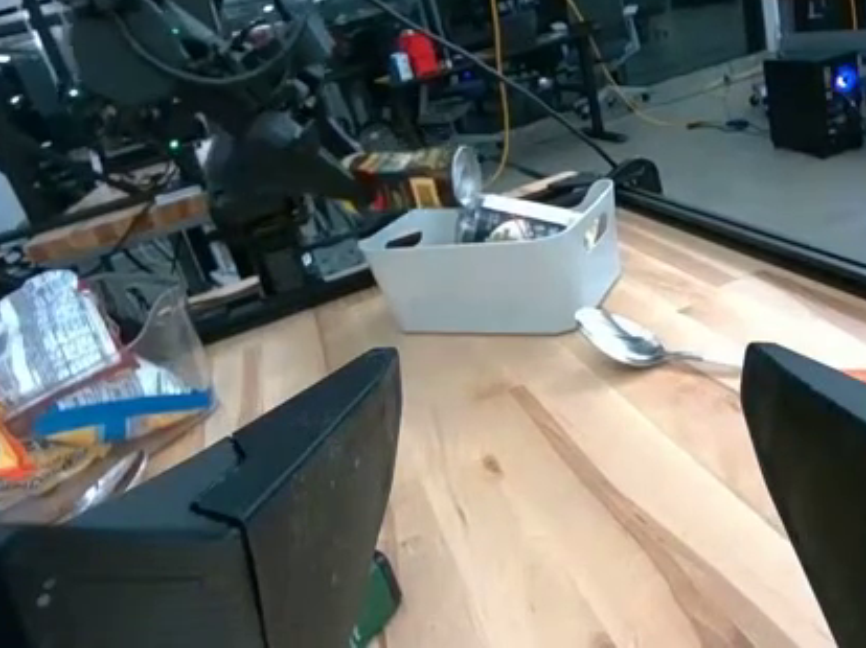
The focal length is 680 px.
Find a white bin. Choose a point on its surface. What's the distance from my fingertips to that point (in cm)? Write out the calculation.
Where the fingertips would meet: pixel (588, 386), depth ≈ 10.9 cm
White bin: pixel (498, 289), depth ≈ 51.4 cm
Forward = object depth - fingertip depth = 51.4 - 10.9 = 40.5 cm
Right of the fingertips ≈ -2.8 cm
Down from the fingertips ≈ -0.4 cm
Straight-line distance = sqrt(forward^2 + right^2 + down^2) = sqrt(40.5^2 + (-2.8)^2 + (-0.4)^2) = 40.6 cm
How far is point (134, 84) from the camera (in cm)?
41.6
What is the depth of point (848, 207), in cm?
286.4
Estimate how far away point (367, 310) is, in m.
0.673
